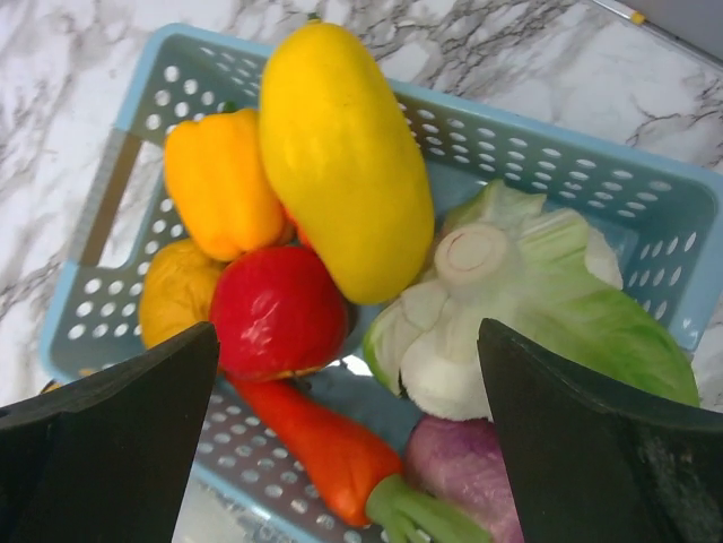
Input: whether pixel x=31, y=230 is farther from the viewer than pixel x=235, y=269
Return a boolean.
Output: True
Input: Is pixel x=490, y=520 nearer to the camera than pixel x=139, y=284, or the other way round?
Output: I'd say pixel x=490, y=520.
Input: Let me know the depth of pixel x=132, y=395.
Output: Its depth is about 9.4 centimetres.
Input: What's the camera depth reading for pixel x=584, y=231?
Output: Depth: 18.0 centimetres.
